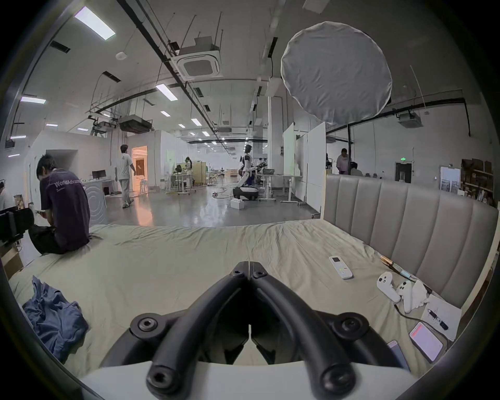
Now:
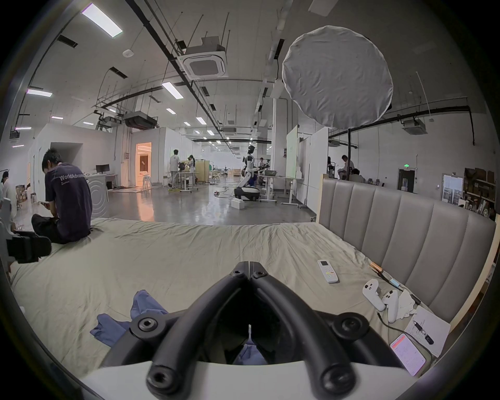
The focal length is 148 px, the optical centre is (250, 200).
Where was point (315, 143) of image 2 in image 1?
[313, 140]
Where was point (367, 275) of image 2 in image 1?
[379, 268]
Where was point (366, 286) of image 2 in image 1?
[380, 279]
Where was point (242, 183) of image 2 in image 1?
[240, 183]
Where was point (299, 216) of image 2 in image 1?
[299, 213]
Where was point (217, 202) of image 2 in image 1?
[215, 203]
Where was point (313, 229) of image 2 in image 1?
[319, 225]
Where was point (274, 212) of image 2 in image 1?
[274, 211]
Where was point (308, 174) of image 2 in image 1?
[306, 171]
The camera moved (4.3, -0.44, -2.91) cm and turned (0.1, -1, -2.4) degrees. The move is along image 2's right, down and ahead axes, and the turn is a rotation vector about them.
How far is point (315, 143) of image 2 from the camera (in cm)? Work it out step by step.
In image 1: (313, 140)
Lens distortion: too large to triangulate
Depth ≈ 288.8 cm
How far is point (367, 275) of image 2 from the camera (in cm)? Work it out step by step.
In image 1: (379, 268)
Lens distortion: too large to triangulate
Depth ≈ 43.4 cm
